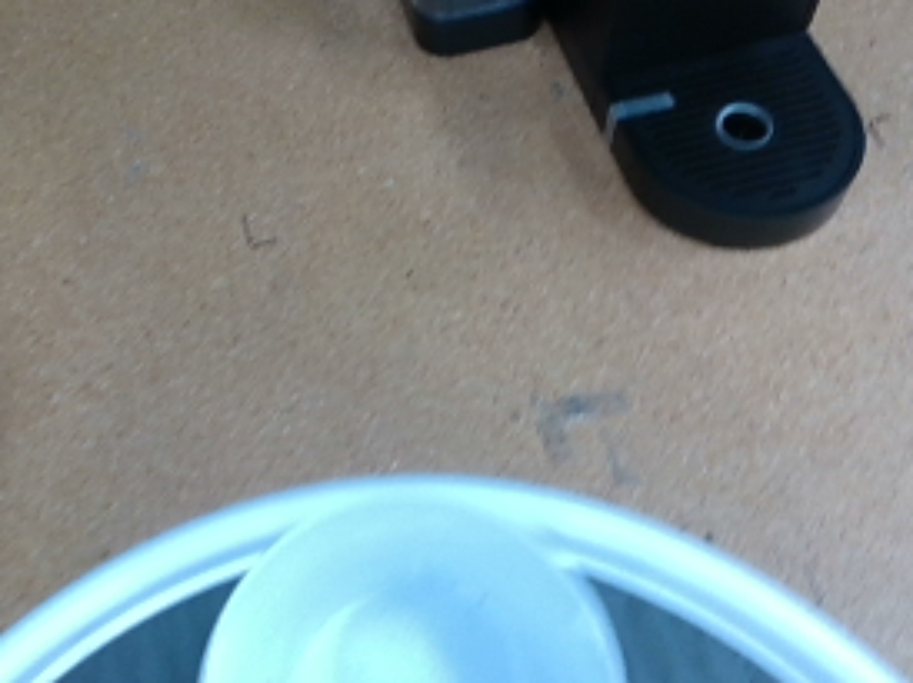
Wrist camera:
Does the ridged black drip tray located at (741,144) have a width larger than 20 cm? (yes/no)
no

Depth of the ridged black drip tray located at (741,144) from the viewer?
~51.4 cm

